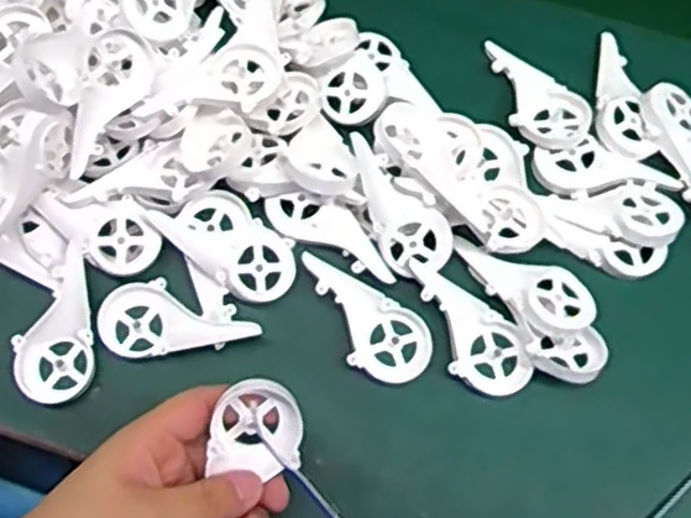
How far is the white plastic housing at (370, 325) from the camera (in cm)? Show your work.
Edge pixels: (302, 262), (430, 333)
True size ≈ 8.7 cm
Apparent size = √((430 − 302)² + (333 − 262)²) = 146 px
Focal length ≈ 820 px
Depth = focal length × true size / apparent size = 820 × 8.7 / 146 = 48.9 cm
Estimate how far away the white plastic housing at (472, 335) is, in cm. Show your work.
Edge pixels: (415, 278), (531, 363)
True size ≈ 8.6 cm
Apparent size = √((531 − 415)² + (363 − 278)²) = 144 px
Depth = focal length × true size / apparent size = 820 × 8.6 / 144 = 49.0 cm
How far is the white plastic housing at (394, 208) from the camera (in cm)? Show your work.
Edge pixels: (350, 139), (453, 240)
True size ≈ 8.7 cm
Apparent size = √((453 − 350)² + (240 − 139)²) = 144 px
Depth = focal length × true size / apparent size = 820 × 8.7 / 144 = 49.5 cm
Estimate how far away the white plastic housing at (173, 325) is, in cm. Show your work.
Edge pixels: (110, 351), (258, 324)
True size ≈ 8.9 cm
Apparent size = √((258 − 110)² + (351 − 324)²) = 150 px
Depth = focal length × true size / apparent size = 820 × 8.9 / 150 = 48.7 cm
